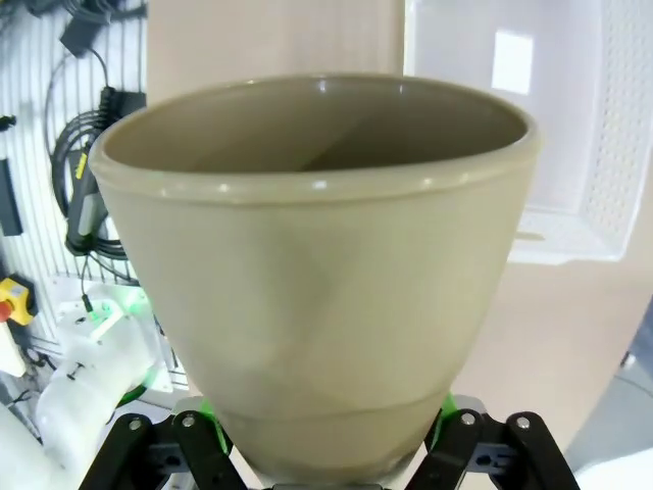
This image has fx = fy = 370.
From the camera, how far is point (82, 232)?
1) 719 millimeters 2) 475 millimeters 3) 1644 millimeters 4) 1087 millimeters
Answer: 2)
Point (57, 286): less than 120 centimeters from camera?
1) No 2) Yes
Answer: 2)
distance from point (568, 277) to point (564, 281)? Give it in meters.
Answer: 0.006 meters.
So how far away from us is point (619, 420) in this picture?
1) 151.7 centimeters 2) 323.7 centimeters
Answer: 1)
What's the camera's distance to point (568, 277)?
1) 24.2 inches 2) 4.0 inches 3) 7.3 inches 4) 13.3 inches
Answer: 4)
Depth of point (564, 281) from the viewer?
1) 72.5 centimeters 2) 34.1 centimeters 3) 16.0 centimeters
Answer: 2)
